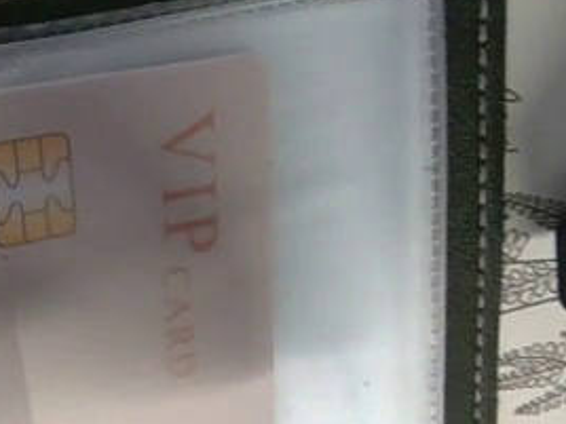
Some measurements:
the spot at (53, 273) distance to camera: 10.3 centimeters
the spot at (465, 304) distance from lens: 12.9 centimeters
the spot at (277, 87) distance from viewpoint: 10.7 centimeters
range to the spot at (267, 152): 10.9 centimeters
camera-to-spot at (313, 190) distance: 11.3 centimeters
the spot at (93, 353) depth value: 10.8 centimeters
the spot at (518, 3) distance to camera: 11.8 centimeters
